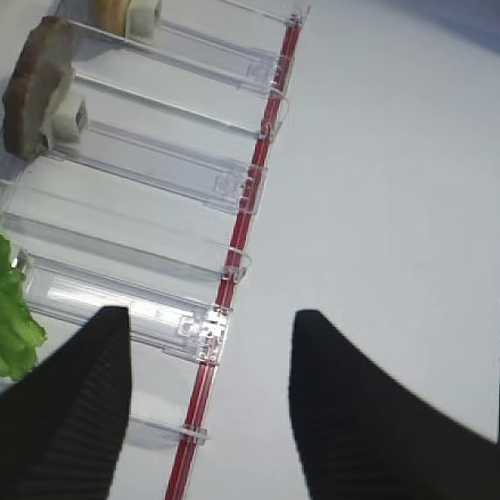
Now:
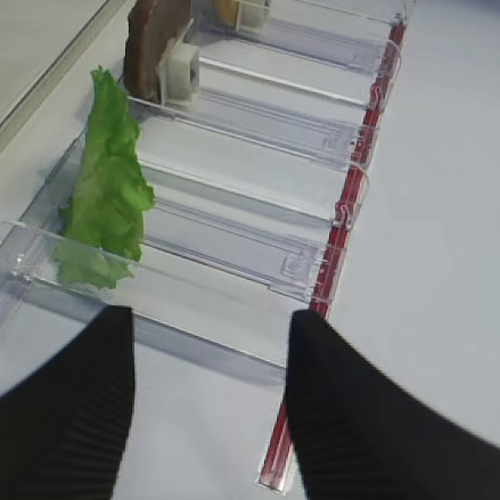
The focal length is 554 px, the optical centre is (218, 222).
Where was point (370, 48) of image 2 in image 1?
[263, 59]
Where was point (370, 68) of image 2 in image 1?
[263, 86]
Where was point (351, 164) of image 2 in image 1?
[240, 210]
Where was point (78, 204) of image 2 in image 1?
out of view
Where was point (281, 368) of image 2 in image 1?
[175, 431]
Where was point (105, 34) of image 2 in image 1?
out of view
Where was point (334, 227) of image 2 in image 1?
[223, 280]
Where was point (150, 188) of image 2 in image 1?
[41, 326]
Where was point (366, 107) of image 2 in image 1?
[257, 136]
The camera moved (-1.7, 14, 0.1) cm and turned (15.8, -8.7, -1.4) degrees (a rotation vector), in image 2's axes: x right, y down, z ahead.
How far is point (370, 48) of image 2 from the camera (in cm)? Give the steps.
Match in image 1: (263, 59)
Lens distortion: small
Without the rotation = (263, 59) rotated by (-15.8, 8.7, 1.4) degrees = (348, 217)
Parallax in y = 217 - 48 = 169 px
Pixels from centre = 217 - 222 = -5 px
Depth = (focal length × move down - pixels from centre × move ahead) / parallax = (554 × 14 - (-5) × 0.1) / 169 = (7756 - (-0.5)) / 169 = 7756.5 / 169 = 45.9 cm
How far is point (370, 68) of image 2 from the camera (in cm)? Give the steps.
Match in image 1: (263, 86)
Lens distortion: small
Without the rotation = (263, 86) rotated by (-15.8, 8.7, 1.4) degrees = (349, 242)
Parallax in y = 242 - 68 = 174 px
Pixels from centre = 242 - 222 = 20 px
Depth = (focal length × move down - pixels from centre × move ahead) / parallax = (554 × 14 - 20 × 0.1) / 174 = (7756 - 2) / 174 = 7754 / 174 = 44.6 cm
